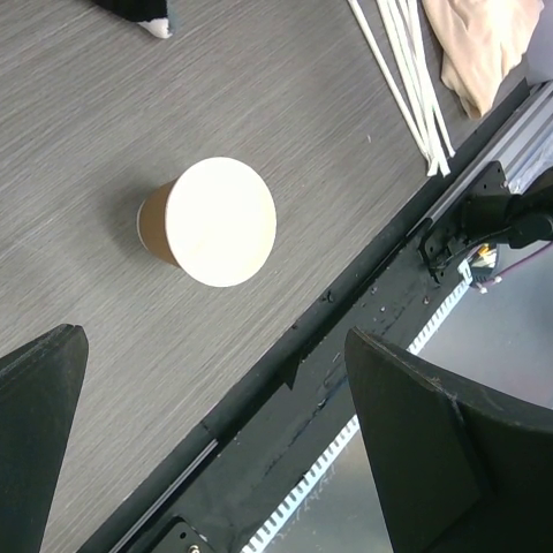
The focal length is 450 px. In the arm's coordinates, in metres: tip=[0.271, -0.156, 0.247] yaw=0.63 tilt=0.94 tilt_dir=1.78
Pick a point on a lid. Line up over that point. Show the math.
Lid: pixel (219, 216)
Where the gripper would land: (69, 287)
Offset right in the picture ≈ 0.080 m
Offset up in the picture ≈ 0.053 m
Picture right, in the arm's axes = (cos(yaw), sin(yaw)) = (cos(0.63), sin(0.63)) = (0.808, 0.589)
Picture up, in the arm's axes = (-sin(yaw), cos(yaw)) = (-0.589, 0.808)
Move = offset right × picture right + offset up × picture up = 0.080 × (0.808, 0.589) + 0.053 × (-0.589, 0.808) = (0.033, 0.090) m
New position = tip + move = (0.271, -0.156) + (0.033, 0.090) = (0.304, -0.066) m
Length of the move = √(0.033² + 0.090²) = 0.096 m
Lined up before moving (within 0.02 m)? 0.096 ≥ 0.02, so no
